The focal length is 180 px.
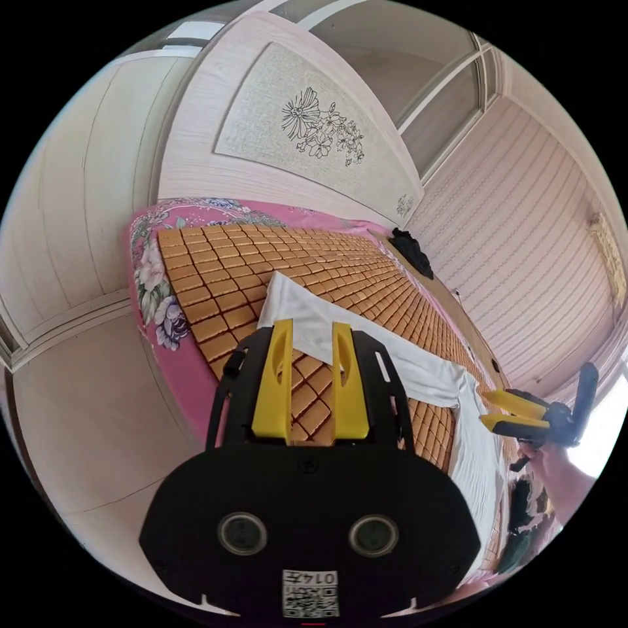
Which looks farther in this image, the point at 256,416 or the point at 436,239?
the point at 436,239

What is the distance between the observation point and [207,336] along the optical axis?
0.716 feet

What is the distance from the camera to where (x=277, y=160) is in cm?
44.3

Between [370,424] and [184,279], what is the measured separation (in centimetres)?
30.6

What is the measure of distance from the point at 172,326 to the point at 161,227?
23.0 cm

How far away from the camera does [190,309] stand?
0.728ft

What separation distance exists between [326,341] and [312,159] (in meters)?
0.636

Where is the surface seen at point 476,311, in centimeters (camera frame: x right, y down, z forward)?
(160.2, -9.0, 142.3)

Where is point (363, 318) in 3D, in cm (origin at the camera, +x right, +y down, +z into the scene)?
(11.1, -0.3, 42.5)

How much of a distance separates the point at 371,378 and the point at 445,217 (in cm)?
190.2

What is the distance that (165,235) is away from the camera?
0.254 m

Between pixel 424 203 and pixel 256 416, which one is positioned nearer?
pixel 256 416

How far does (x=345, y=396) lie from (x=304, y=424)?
18.3cm

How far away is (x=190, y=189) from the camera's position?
34.8 centimetres

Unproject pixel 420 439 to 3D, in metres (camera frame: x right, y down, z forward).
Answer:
(0.215, 0.245, 0.296)

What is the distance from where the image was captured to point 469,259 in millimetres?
1292

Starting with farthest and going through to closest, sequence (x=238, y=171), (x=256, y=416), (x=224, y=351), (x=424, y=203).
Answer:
1. (x=424, y=203)
2. (x=238, y=171)
3. (x=224, y=351)
4. (x=256, y=416)

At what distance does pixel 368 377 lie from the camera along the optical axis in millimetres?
81

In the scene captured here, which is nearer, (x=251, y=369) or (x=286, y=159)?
(x=251, y=369)

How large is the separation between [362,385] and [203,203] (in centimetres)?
54.4

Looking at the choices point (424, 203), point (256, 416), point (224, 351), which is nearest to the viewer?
point (256, 416)

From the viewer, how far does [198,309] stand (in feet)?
0.751

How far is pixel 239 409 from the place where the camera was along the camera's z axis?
6.5cm
